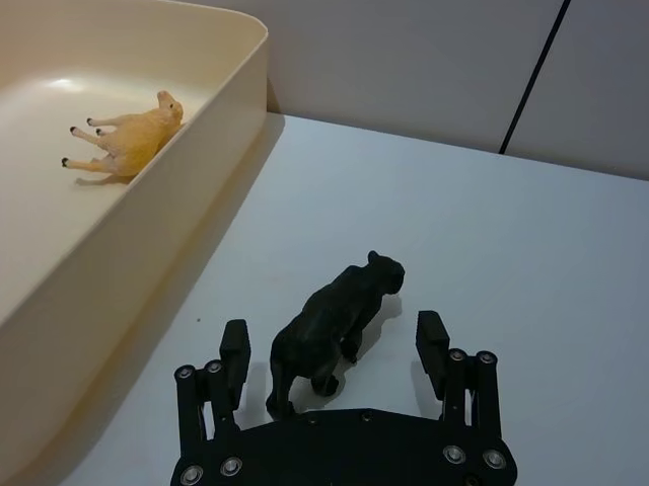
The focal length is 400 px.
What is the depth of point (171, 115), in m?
0.309
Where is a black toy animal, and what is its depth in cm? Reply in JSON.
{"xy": [326, 333], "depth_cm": 15.9}
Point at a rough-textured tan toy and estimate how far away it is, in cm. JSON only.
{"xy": [143, 134], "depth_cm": 29.7}
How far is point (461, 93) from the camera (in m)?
0.319
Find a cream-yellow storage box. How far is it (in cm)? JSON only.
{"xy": [88, 247], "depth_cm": 15.2}
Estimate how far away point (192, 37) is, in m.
0.335
